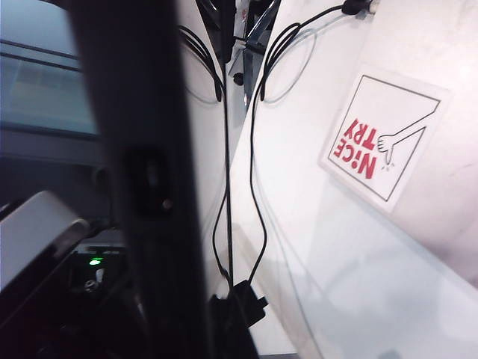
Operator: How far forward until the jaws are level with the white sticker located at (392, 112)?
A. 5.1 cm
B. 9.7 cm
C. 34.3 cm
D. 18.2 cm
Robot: D
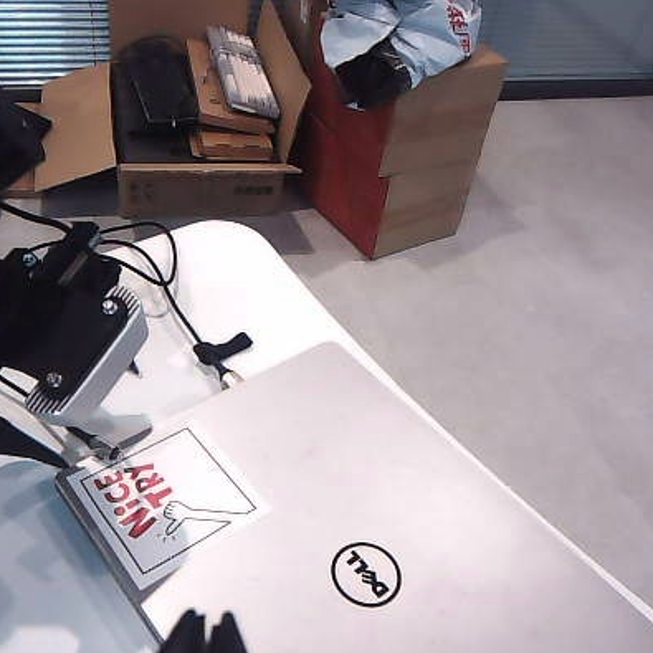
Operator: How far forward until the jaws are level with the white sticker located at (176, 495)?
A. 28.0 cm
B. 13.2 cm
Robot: A
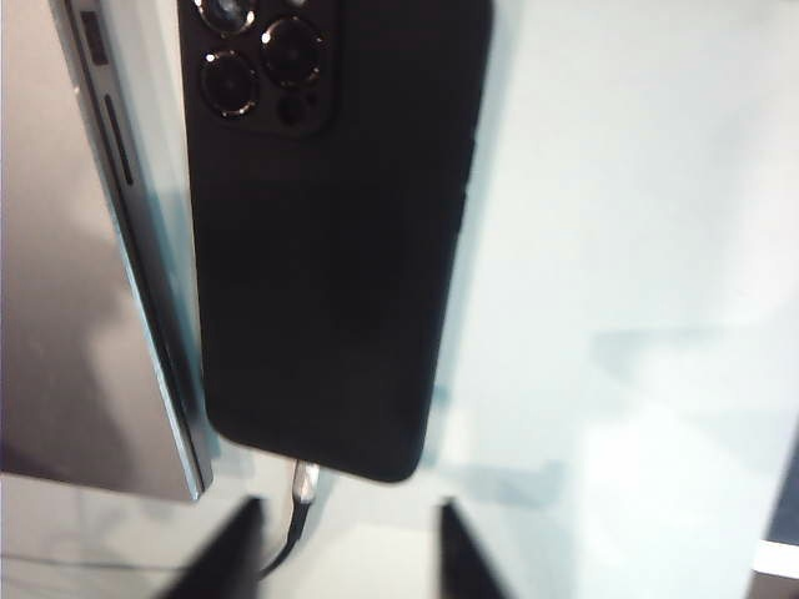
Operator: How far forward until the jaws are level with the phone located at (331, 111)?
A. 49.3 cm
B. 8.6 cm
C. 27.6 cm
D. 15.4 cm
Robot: B
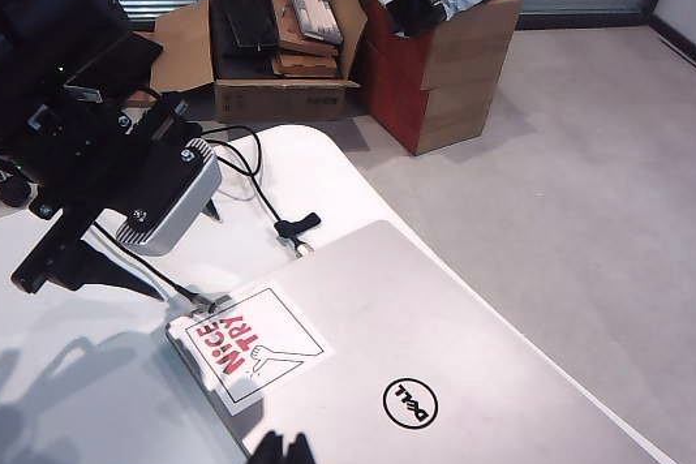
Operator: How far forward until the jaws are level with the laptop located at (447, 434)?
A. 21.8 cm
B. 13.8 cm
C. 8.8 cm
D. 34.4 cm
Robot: A
